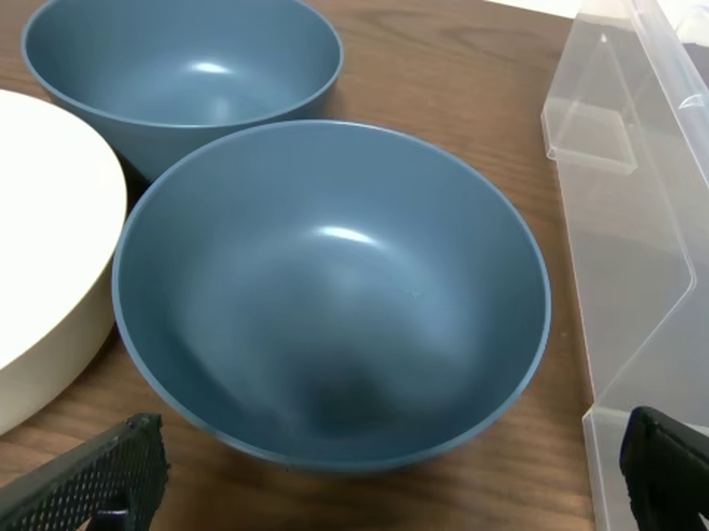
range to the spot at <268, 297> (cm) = 25
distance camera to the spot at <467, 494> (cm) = 20
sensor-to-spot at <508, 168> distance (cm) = 34
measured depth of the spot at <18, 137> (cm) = 23
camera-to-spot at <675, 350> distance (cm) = 16
